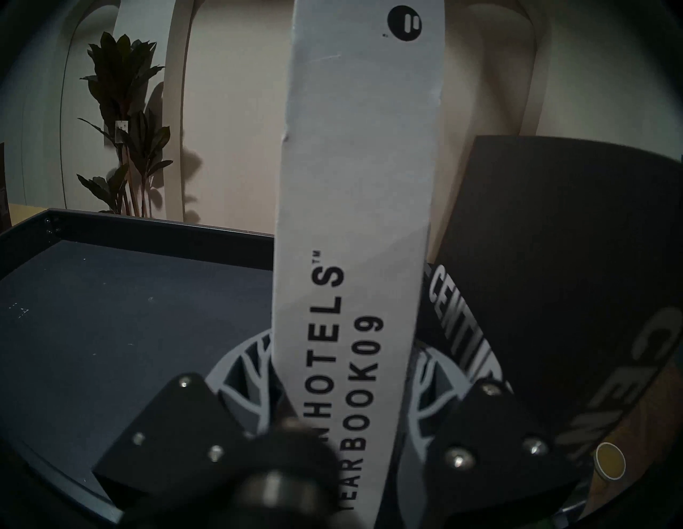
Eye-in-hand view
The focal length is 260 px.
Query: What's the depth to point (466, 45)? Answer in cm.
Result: 121.2
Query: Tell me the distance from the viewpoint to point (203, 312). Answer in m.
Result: 0.292
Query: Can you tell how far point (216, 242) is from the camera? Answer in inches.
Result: 14.9
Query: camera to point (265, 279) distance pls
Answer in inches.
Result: 14.7
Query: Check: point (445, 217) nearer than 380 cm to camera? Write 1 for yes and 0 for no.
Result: 1
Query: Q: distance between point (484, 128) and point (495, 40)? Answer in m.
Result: 0.524
